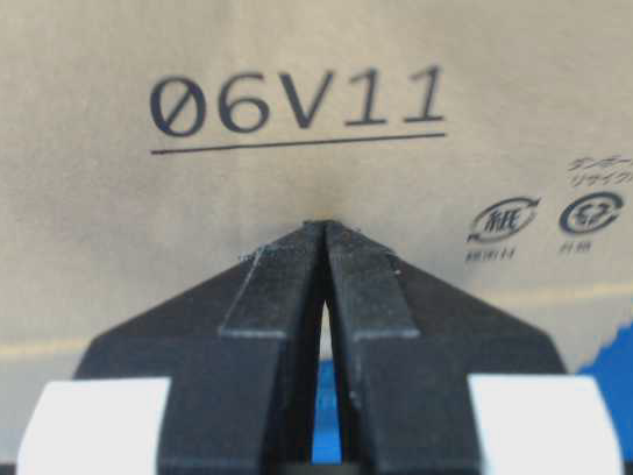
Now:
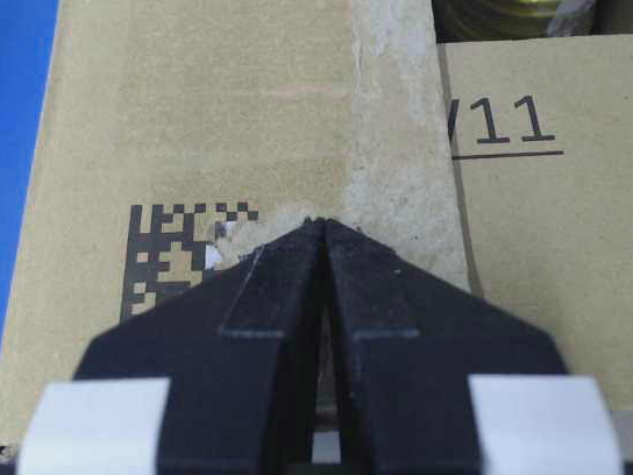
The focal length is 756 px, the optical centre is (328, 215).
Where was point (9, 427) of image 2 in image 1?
out of view
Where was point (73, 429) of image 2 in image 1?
on the gripper
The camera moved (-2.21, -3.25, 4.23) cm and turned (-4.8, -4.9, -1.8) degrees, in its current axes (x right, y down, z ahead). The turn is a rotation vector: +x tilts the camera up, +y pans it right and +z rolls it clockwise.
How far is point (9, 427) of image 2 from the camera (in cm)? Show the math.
Same point in image 1: out of view, so can't triangulate
Estimated depth ≈ 15.9 cm
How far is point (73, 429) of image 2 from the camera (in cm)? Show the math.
Same point in image 1: it moves with the camera, so can't triangulate
Estimated depth ≈ 6.9 cm
